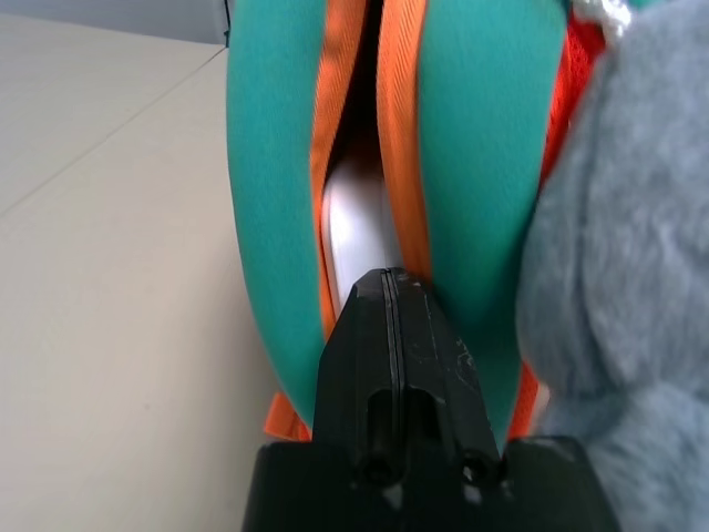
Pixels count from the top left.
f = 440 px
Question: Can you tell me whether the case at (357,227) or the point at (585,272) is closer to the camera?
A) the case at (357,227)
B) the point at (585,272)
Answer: B)

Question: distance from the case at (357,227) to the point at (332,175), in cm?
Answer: 1.7 cm.

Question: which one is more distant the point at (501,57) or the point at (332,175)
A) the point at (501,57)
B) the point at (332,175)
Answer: B)

